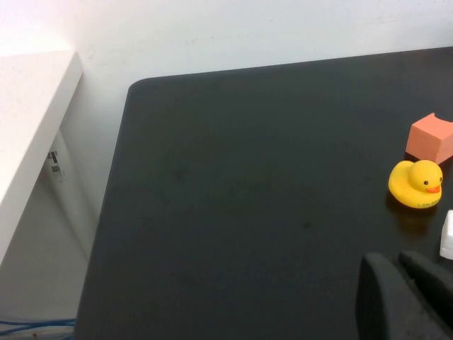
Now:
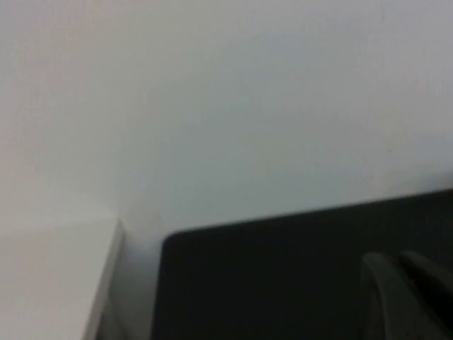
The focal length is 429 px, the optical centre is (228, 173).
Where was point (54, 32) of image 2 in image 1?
out of view
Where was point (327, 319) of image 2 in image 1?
[313, 153]
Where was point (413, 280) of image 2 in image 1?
on the gripper
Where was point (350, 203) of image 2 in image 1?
[351, 52]
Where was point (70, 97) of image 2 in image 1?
out of view
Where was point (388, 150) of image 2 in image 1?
out of view
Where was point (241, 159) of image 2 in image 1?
out of view
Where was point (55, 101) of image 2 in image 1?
out of view
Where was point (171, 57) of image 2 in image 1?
out of view
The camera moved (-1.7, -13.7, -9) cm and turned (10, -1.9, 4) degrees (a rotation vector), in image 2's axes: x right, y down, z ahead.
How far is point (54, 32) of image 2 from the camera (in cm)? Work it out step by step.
Match in image 1: out of view, so can't triangulate
Depth by eye ≈ 59.3 cm
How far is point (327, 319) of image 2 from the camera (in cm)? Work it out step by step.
Match in image 1: (313, 153)
Lens distortion: small
Corrected for the turn = (313, 153) rotated by (-10, 1.9, -4) degrees = (329, 222)
Parallax in y = 222 - 319 = -97 px
Pixels from centre = 222 - 173 = 49 px
Depth = (focal length · move down - pixels from centre · move ahead) / parallax = (429 · (-13.7) - 49 · (-9)) / (-97) = (-5877.3 - (-441)) / (-97) = -5436.3 / (-97) = 56.0 cm
